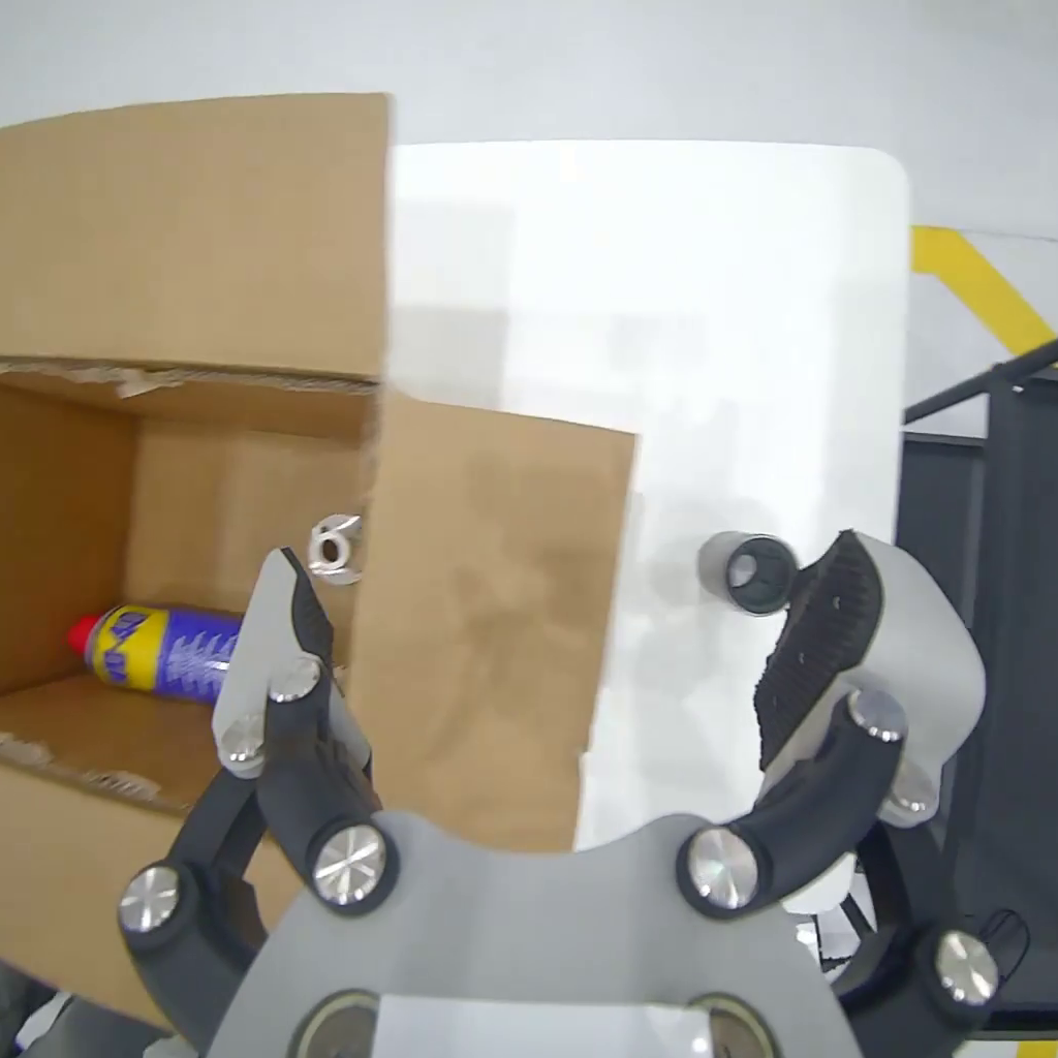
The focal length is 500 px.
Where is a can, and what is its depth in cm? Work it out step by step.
Location: (164, 647)
Endpoints: (143, 691), (158, 608)
Span in the image = √((158 − 143)² + (691 − 608)²) = 84 px
Actual span ≈ 6.1 cm
Distance = focal length × actual span ÷ span in the image = 500 × 6.1 ÷ 84 = 36.3 cm
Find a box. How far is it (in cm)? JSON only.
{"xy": [494, 578], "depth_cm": 23.2}
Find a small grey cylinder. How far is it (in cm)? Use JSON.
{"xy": [745, 568], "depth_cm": 32.2}
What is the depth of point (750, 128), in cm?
103.5
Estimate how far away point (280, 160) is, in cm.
21.5
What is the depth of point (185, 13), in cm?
112.4
